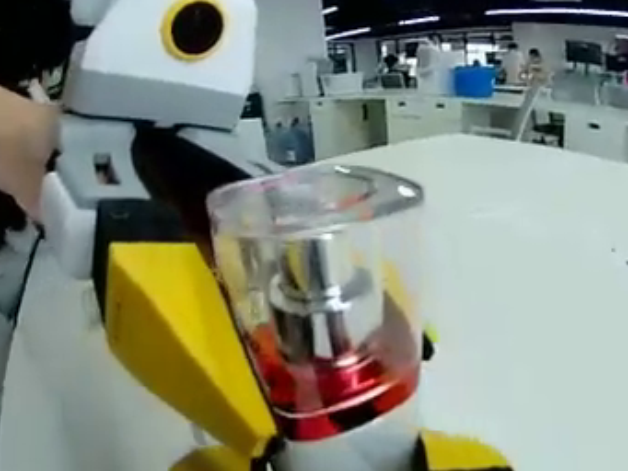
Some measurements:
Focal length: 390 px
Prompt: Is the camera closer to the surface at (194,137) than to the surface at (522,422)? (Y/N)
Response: Y

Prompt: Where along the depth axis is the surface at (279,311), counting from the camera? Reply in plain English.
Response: The z-distance from the camera to the surface at (279,311) is 0.070 m.

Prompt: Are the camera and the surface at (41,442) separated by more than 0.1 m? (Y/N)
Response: Y

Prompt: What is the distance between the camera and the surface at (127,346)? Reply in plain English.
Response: The distance between the camera and the surface at (127,346) comes out to 0.077 m.

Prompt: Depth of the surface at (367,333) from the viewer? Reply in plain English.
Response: From where the picture was taken, the surface at (367,333) is about 0.070 m away.

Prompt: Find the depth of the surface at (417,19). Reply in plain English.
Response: The z-distance from the camera to the surface at (417,19) is 5.394 m.

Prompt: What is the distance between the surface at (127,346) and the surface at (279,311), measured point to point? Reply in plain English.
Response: The straight-line distance between the surface at (127,346) and the surface at (279,311) is 0.038 m.

